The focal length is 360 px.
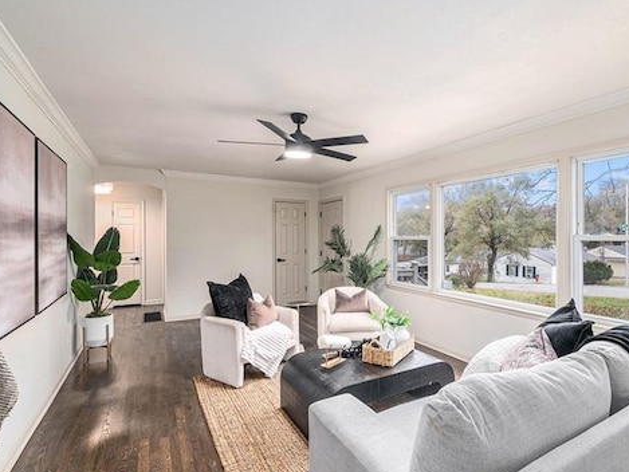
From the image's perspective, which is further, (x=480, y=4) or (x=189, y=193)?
(x=189, y=193)

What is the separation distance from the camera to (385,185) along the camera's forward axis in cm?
502

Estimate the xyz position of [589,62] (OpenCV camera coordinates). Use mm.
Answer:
(1638, -1035, 1996)

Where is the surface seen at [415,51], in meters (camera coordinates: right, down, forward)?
(0.57, -1.02, 1.98)

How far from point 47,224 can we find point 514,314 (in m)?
3.89

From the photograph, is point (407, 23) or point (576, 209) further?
point (576, 209)

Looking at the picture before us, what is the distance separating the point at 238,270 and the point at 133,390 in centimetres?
320

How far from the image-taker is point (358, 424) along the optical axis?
136 centimetres

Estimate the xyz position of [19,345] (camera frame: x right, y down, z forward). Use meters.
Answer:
(-1.73, 0.65, 2.40)

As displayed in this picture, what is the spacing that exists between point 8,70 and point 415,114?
2.64 m

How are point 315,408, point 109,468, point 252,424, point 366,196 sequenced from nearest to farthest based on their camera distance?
1. point 315,408
2. point 109,468
3. point 252,424
4. point 366,196

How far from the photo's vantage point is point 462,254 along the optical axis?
396cm

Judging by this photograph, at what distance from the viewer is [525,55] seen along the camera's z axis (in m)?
1.96

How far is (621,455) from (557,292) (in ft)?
7.25

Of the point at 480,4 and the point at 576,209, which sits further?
the point at 576,209

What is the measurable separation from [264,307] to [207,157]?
2.24 meters

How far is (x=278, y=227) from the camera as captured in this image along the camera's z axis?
6748 millimetres

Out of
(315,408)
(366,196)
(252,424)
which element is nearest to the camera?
(315,408)

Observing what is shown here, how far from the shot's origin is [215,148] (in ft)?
14.1

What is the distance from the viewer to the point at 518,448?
0.94m

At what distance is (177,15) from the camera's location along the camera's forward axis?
1788mm

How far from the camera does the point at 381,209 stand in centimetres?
511

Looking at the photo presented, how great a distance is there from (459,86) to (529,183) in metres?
1.41
